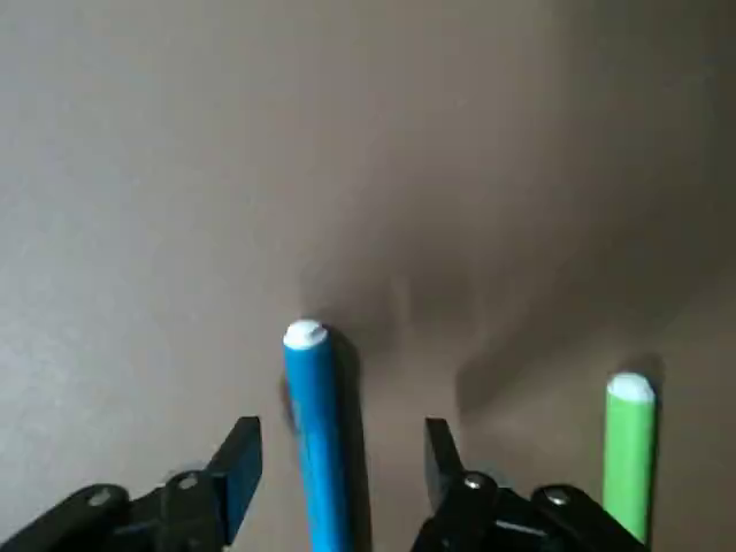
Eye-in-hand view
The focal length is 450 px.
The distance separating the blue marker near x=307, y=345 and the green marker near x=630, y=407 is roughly 0.118 m.
